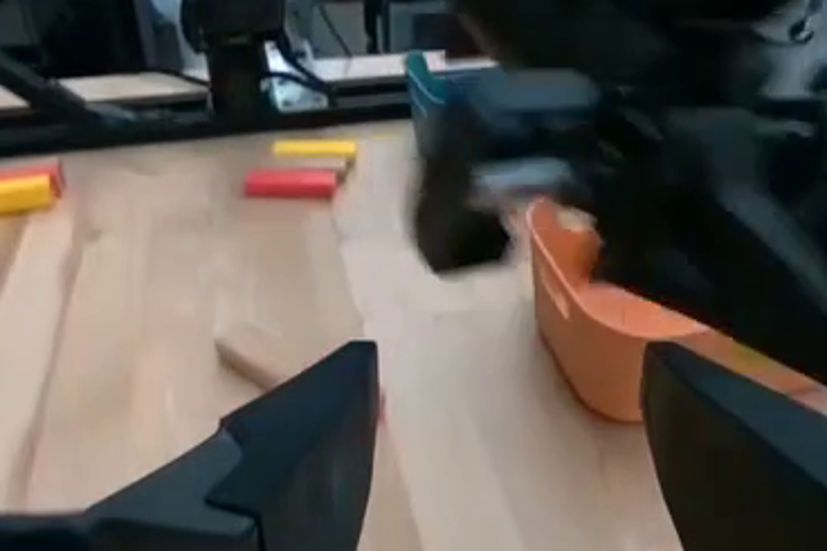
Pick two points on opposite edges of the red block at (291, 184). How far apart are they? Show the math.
Actual size ≈ 7.7 cm
Edges: (246, 184), (338, 184)
Size in the image = 338 - 246 = 92 px
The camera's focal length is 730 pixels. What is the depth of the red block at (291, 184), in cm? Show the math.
Distance from the camera = focal length · actual size / size in the image = 730 · 7.7 / 92 = 61.1 cm
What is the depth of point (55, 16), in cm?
258.9
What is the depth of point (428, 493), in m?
0.37
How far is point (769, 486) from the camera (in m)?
0.07
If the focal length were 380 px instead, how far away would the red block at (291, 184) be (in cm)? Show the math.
Distance from the camera = focal length · actual size / size in the image = 380 · 7.7 / 92 = 31.8 cm
